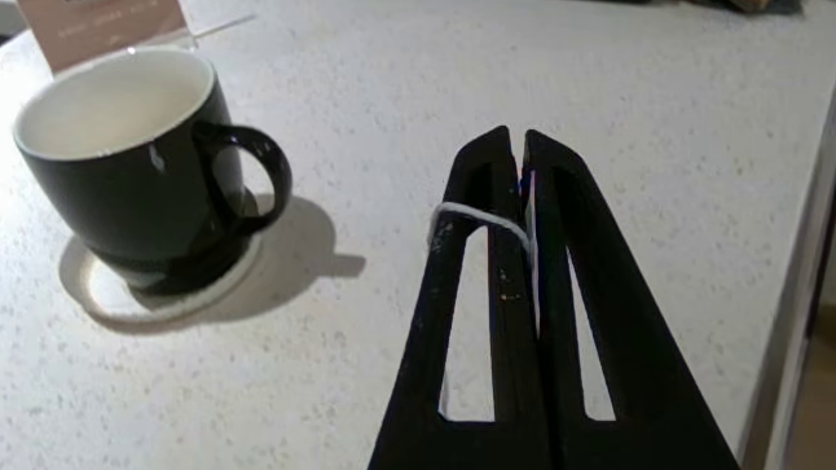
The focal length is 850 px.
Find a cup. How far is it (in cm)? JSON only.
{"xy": [136, 203], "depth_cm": 36.6}
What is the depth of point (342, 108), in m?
0.526
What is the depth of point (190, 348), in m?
0.390
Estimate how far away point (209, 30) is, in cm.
62.9
